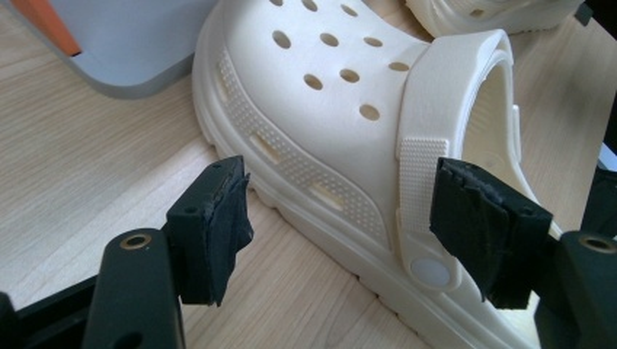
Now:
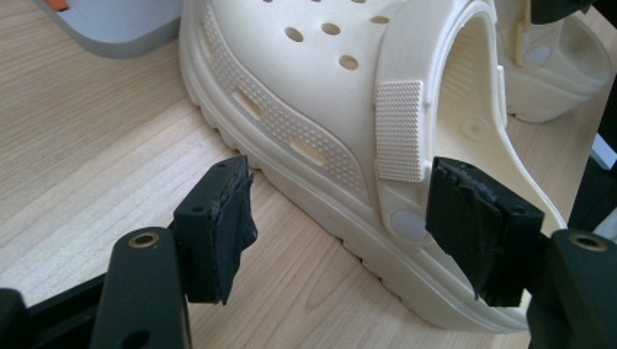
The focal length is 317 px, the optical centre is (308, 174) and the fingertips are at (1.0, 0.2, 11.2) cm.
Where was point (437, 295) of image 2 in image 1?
[455, 334]
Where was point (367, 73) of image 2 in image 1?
[389, 124]
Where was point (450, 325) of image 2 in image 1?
out of view
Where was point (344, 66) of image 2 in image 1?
[365, 116]
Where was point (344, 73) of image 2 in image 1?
[365, 123]
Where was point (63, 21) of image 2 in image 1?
[75, 65]
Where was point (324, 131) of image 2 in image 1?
[345, 180]
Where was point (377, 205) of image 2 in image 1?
[397, 250]
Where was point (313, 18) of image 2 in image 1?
[331, 64]
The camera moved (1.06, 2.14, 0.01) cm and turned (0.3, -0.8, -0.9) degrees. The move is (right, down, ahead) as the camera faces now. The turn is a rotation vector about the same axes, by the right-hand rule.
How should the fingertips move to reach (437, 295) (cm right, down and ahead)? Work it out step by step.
Same point in image 1: (455, 334)
Lens distortion: small
Corrected for the turn = (455, 334) rotated by (-0.3, 0.8, 0.9) degrees = (458, 339)
Disparity in y = 339 − 295 = 44 px
Pixels from centre = 339 − 174 = 165 px
Depth = (focal length × move down − pixels from centre × move ahead) / disparity = (317 × 2.14 − 165 × 0.01) / 44 = (678.38 − 1.65) / 44 = 676.73 / 44 = 15.4 cm
Right of the camera = (x − centre x) × depth / focal length = (437 − 308) × 15.4 / 317 = 6.3 cm
Down from the camera = (y − centre y) × depth / focal length = (295 − 174) × 15.4 / 317 = 5.9 cm
From the fingertips = (right, down, depth) − fingertips = (6.3, 5.9, 15.4) − (1.0, 0.2, 11.2) = (5.3, 5.7, 4.2) cm
Is that point where the fingertips would close? no
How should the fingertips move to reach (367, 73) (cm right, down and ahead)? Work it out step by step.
Same point in image 1: (389, 124)
Lens distortion: small
Corrected for the turn = (389, 124) rotated by (-0.3, 0.8, 0.9) degrees = (394, 127)
Disparity in y = 127 − 73 = 54 px
Pixels from centre = 127 − 174 = -47 px
Depth = (focal length × move down − pixels from centre × move ahead) / disparity = (317 × 2.14 − (-47) × 0.01) / 54 = (678.38 − (-0.47)) / 54 = 678.85 / 54 = 12.6 cm
Right of the camera = (x − centre x) × depth / focal length = (367 − 308) × 12.6 / 317 = 2.3 cm
Down from the camera = (y − centre y) × depth / focal length = (73 − 174) × 12.6 / 317 = -4.0 cm
From the fingertips = (right, down, depth) − fingertips = (2.3, -4.0, 12.6) − (1.0, 0.2, 11.2) = (1.3, -4.2, 1.4) cm
Is that point where the fingertips would close? no
